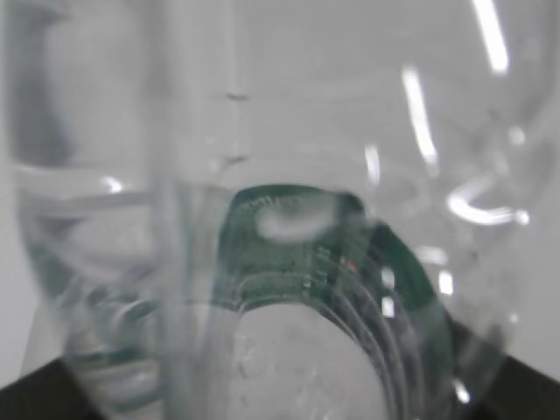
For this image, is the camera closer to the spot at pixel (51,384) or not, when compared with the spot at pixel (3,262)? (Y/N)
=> Y.
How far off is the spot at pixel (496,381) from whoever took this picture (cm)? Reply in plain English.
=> Maybe 6.8 cm.
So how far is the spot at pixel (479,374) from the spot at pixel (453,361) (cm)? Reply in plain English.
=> About 0.5 cm apart.
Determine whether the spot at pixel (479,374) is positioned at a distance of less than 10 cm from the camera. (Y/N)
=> Y.
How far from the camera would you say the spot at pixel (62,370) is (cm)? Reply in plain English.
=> Roughly 7.3 cm from the viewpoint.
